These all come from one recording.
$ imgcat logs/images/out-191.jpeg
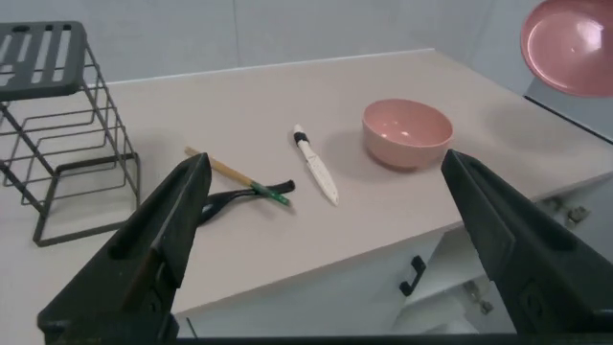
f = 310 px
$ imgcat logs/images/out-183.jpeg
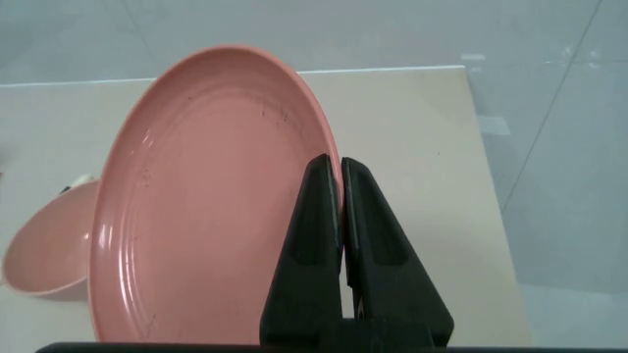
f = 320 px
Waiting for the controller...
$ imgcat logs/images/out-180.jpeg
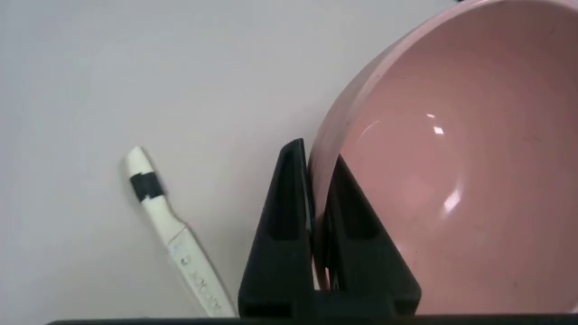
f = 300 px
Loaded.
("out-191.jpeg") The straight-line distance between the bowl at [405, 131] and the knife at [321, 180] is 20 cm.
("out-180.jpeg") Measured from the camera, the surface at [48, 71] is 33 cm away.
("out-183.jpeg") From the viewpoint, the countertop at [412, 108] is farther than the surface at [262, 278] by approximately 40 cm.
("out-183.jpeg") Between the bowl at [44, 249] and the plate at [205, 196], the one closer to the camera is the plate.
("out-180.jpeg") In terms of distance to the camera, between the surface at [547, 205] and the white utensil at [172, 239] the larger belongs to the white utensil at [172, 239].
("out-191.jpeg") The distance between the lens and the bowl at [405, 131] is 58 cm.
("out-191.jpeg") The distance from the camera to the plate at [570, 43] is 48 cm.
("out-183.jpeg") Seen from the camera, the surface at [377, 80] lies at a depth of 60 cm.
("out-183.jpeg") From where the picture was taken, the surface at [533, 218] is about 82 cm away.
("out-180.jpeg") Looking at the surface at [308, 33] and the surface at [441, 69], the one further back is the surface at [308, 33].
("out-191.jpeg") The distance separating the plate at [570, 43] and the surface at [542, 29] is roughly 5 cm.
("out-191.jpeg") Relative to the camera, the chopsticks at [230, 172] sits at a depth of 48 cm.
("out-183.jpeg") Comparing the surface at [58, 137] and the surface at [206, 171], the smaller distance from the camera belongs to the surface at [206, 171].
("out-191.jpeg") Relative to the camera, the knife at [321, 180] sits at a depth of 49 cm.
